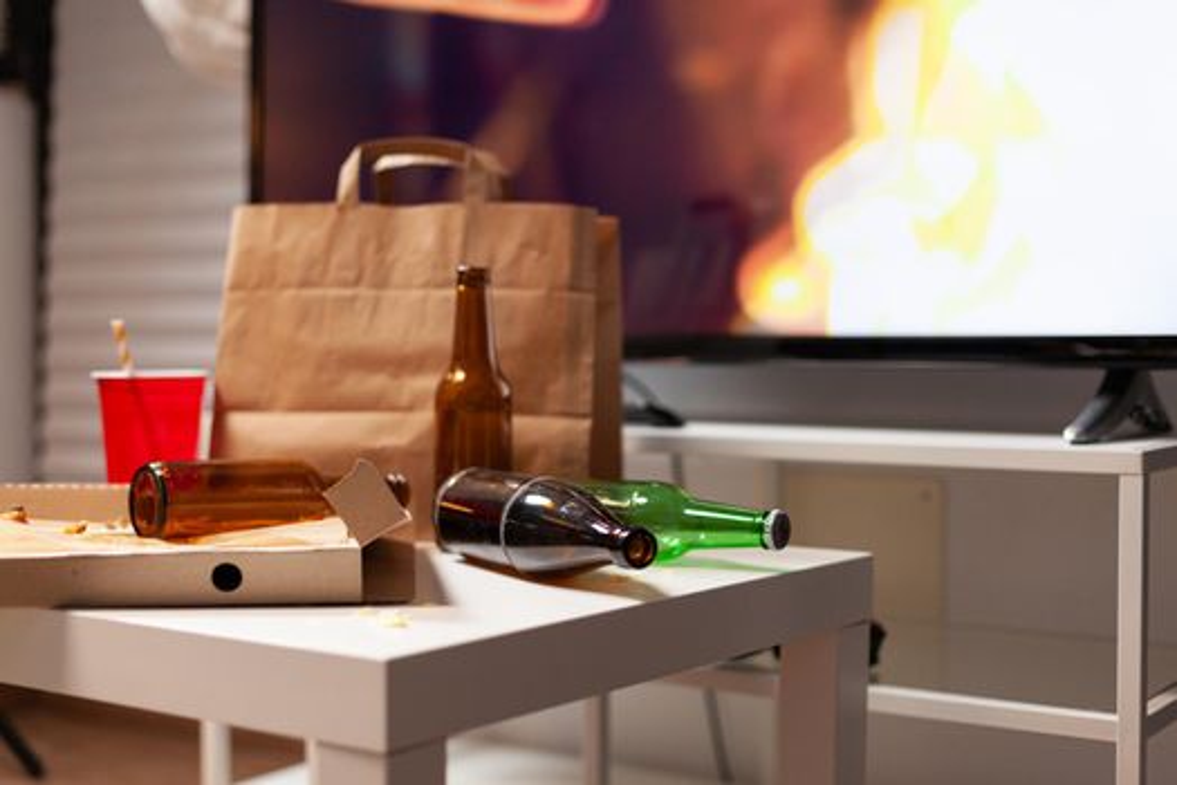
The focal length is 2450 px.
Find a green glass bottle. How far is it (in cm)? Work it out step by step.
Pixel: (689, 519)
Endpoints: (577, 483), (788, 539)
Apparent size = sqrt((788 - 577)^2 + (539 - 483)^2) = 218 px
True size ≈ 16.5 cm
Depth = focal length * true size / apparent size = 2450 * 16.5 / 218 = 185.4 cm
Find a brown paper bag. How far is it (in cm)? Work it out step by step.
Pixel: (393, 321)
Endpoints: (223, 330), (617, 317)
Apparent size = sqrt((617 - 223)^2 + (330 - 317)^2) = 394 px
True size ≈ 34.7 cm
Depth = focal length * true size / apparent size = 2450 * 34.7 / 394 = 215.8 cm
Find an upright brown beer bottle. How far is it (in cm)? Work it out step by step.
Pixel: (471, 386)
Endpoints: (471, 465), (474, 268)
Apparent size = sqrt((474 - 471)^2 + (465 - 268)^2) = 197 px
True size ≈ 16.5 cm
Depth = focal length * true size / apparent size = 2450 * 16.5 / 197 = 205.2 cm
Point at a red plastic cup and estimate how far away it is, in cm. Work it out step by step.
Pixel: (149, 418)
Endpoints: (106, 456), (202, 371)
Apparent size = sqrt((202 - 106)^2 + (456 - 371)^2) = 128 px
True size ≈ 11.1 cm
Depth = focal length * true size / apparent size = 2450 * 11.1 / 128 = 212.5 cm
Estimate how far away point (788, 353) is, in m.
2.477
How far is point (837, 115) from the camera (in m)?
2.423
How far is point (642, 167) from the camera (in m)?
2.555
